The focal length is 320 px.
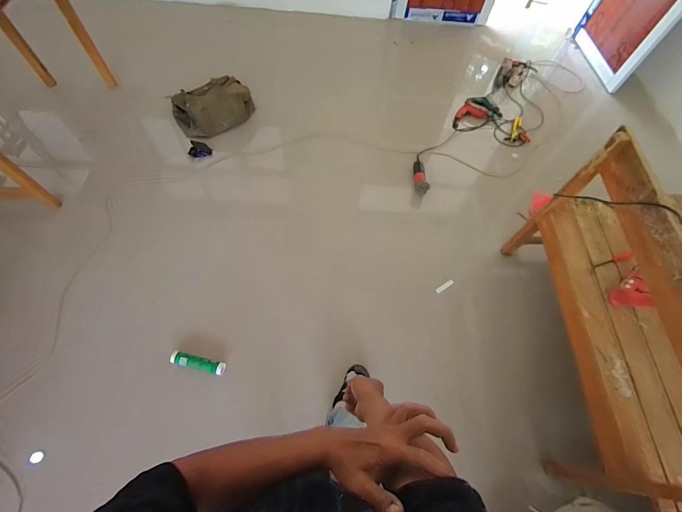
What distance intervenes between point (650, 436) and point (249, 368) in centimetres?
144.0

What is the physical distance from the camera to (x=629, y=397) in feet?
3.452

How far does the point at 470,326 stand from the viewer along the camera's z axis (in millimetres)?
1970

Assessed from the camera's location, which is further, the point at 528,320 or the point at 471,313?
the point at 471,313

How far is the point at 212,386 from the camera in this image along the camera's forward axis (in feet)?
4.457

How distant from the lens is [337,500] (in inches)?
15.02

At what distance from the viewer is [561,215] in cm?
134.7

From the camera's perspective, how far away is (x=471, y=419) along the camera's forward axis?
1.778 meters

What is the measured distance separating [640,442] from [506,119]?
1.997 m

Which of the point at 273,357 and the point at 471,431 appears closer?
the point at 273,357

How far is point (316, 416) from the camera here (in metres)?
1.387

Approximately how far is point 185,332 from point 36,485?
751 millimetres

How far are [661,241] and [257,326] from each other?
1.479 m

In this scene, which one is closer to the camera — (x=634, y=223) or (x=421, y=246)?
(x=634, y=223)

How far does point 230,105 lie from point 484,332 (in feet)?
6.546

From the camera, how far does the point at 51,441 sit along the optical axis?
1264 millimetres

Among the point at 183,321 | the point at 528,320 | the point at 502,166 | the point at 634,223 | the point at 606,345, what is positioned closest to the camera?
the point at 634,223

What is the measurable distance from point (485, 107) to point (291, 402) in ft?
7.321

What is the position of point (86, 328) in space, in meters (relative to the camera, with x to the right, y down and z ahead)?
(-1.156, 0.329, 1.468)

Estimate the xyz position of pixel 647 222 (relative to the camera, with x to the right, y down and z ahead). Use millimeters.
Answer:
(921, -99, 972)

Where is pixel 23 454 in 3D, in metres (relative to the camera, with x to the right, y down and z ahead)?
(-1.219, 0.763, 1.241)

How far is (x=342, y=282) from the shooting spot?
167.7 cm

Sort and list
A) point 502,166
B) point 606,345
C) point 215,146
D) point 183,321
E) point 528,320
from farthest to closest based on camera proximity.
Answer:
point 502,166 > point 215,146 > point 528,320 > point 183,321 > point 606,345
